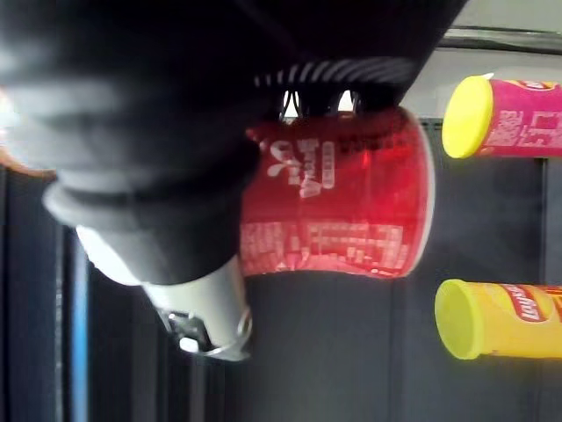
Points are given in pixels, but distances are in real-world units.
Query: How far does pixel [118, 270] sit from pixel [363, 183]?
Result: 72 millimetres
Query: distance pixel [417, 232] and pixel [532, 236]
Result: 438 millimetres
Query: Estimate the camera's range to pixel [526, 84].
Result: 203 millimetres
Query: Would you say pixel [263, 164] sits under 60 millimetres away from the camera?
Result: no
